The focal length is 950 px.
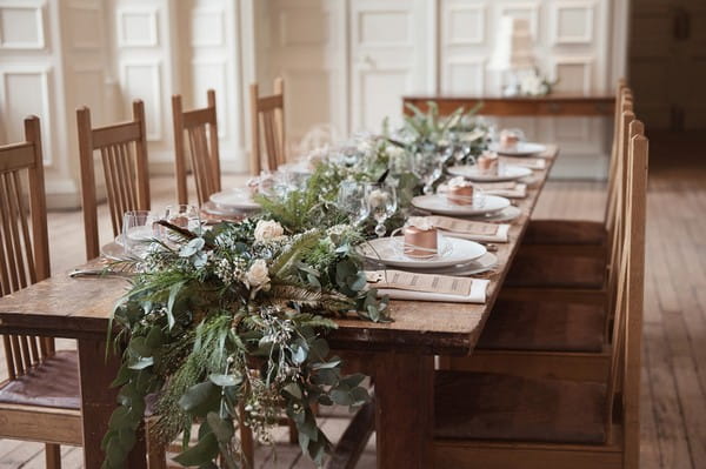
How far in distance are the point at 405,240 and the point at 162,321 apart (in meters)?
0.62

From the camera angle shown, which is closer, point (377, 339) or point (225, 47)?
point (377, 339)

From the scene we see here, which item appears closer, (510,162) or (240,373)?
(240,373)

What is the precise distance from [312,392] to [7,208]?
1.08m

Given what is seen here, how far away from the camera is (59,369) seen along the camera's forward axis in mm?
2283

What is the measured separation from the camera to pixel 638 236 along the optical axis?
6.26ft

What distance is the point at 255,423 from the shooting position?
155 centimetres

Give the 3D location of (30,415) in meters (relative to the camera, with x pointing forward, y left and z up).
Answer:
(2.09, 0.71, -0.40)

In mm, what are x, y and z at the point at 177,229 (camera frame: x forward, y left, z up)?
(1823, 337, 9)

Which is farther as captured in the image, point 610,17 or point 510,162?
point 610,17

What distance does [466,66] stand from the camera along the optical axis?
8.06m

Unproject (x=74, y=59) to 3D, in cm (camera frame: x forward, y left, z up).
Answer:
(677, 198, 125)

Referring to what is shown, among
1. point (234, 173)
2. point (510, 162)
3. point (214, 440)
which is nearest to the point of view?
point (214, 440)

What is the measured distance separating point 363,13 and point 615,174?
512 centimetres

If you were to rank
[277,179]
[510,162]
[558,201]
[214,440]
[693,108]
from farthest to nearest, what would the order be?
1. [693,108]
2. [558,201]
3. [510,162]
4. [277,179]
5. [214,440]

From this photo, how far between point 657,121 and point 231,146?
18.6 feet

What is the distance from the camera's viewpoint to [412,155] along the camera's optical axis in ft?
10.5

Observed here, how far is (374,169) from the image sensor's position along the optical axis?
2881 millimetres

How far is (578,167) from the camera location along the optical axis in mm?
8023

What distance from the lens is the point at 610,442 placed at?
1939mm

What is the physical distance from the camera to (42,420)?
2084mm

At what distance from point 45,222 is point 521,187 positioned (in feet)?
5.23

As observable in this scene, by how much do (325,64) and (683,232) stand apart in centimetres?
362
